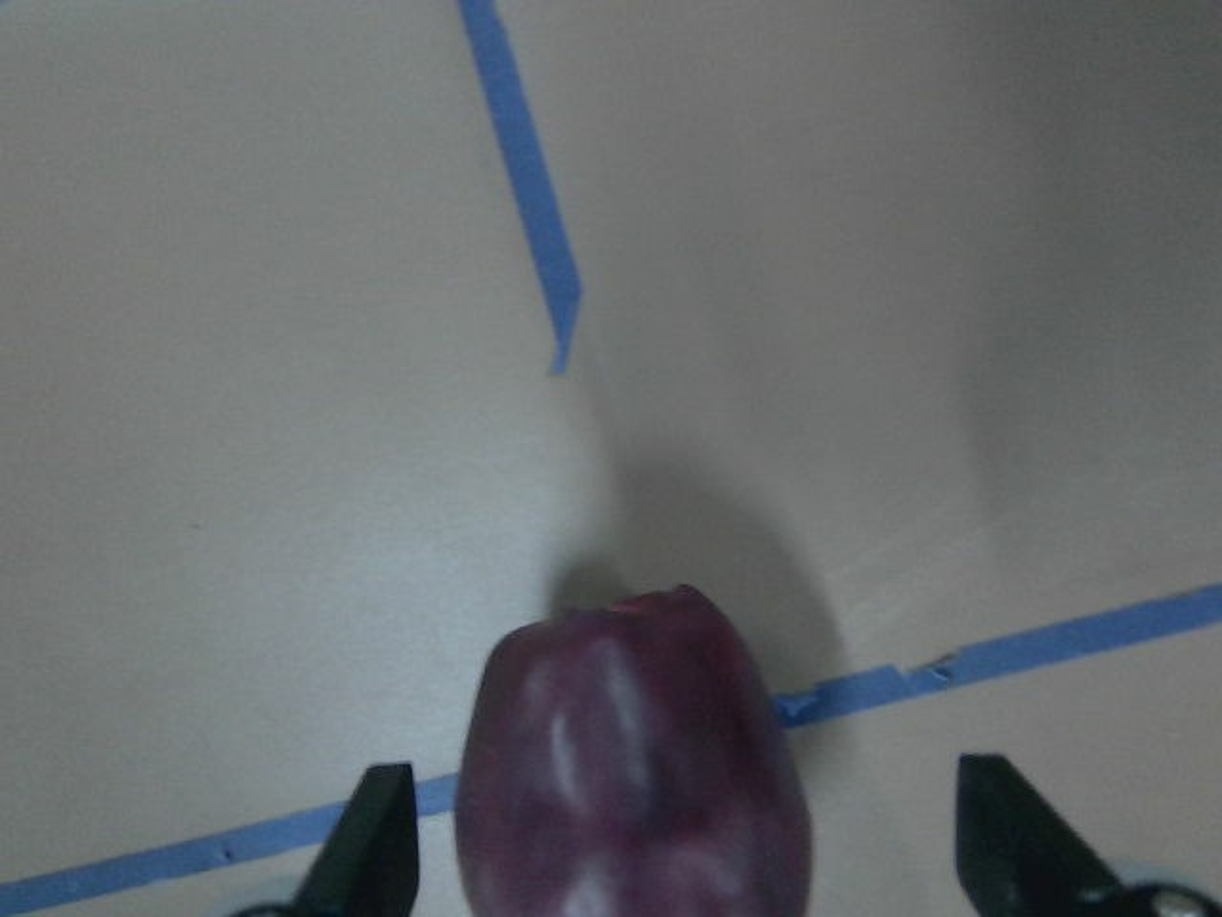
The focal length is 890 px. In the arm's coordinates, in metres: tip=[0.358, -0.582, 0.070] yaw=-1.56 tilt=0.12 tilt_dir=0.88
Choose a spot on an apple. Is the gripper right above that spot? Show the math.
Apple: at (631, 763)
Going straight down, the gripper lands at: (681, 755)
Offset right in the image ≈ -0.010 m
Offset up in the image ≈ -0.001 m
Image right, in the arm's axes = (cos(yaw), sin(yaw)) = (cos(-1.56), sin(-1.56)) = (0.011, -1.000)
Image up, in the arm's axes = (-sin(yaw), cos(yaw)) = (1.000, 0.011)
Move = offset right · image right + offset up · image up = -0.010 · (0.011, -1.000) + (-0.001) · (1.000, 0.011) = (-0.001, 0.010) m
New position = tip + move = (0.358, -0.582) + (-0.001, 0.010) = (0.357, -0.572) m
Length of the move = √((-0.001)² + 0.010²) = 0.010 m
Lined up (within 0.02 m)? 0.010 < 0.02, so yes
